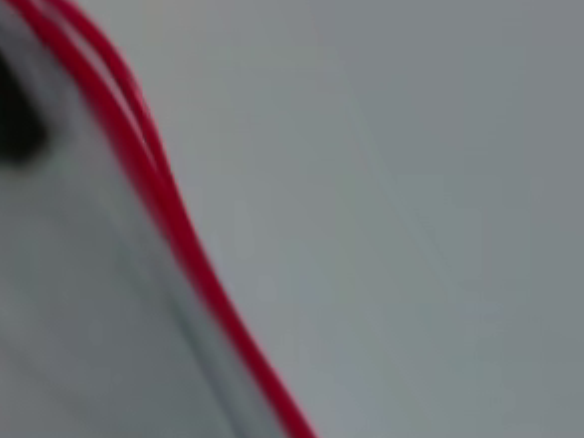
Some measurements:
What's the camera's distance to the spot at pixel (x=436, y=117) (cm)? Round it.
That's 43 centimetres.

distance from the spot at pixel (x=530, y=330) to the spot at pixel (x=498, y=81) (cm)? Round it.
The distance is about 8 centimetres.

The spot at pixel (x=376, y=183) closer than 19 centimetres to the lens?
no

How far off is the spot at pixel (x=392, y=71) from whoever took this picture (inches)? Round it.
Roughly 18 inches from the viewpoint.

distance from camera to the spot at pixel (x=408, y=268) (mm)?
It's about 430 millimetres away.

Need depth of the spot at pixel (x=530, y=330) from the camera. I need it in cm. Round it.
Maybe 40 centimetres.

